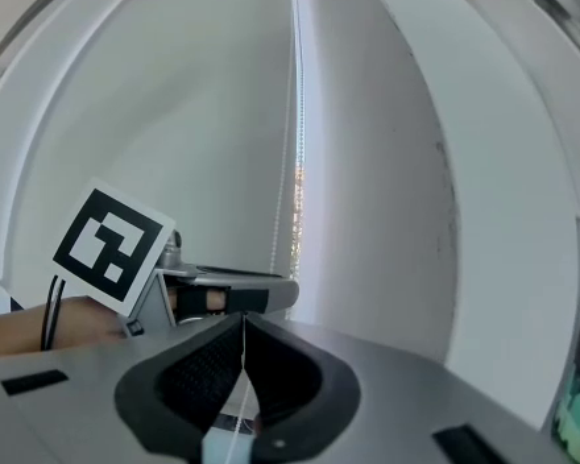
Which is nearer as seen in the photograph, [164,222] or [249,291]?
[164,222]

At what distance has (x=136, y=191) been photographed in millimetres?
236

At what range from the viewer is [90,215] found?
73mm

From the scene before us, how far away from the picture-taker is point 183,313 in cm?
11.4

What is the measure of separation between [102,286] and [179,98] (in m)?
0.332

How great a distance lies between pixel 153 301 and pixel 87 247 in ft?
0.151

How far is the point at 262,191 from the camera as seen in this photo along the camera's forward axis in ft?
0.801

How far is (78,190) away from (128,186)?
0.133 m

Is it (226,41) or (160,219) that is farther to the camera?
(226,41)

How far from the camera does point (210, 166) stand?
0.246m

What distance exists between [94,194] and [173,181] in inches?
7.17

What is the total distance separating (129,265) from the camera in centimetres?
8.1

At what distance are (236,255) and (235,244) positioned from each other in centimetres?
1.3

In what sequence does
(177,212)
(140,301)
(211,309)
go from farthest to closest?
(177,212) → (211,309) → (140,301)

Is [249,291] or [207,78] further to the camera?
[207,78]

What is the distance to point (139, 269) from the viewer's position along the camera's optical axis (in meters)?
0.083

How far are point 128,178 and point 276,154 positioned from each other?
23.3 cm

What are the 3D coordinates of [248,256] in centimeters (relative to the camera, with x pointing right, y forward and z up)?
(-4.9, 23.4, -3.0)

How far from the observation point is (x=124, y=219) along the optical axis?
8.3 centimetres

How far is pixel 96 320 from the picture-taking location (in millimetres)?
82

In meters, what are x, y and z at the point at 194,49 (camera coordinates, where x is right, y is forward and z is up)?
(-0.177, 0.278, 0.373)

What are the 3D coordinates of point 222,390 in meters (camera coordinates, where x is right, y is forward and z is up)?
(-0.030, 0.084, -0.082)

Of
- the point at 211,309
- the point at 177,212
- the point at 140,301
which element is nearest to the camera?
the point at 140,301
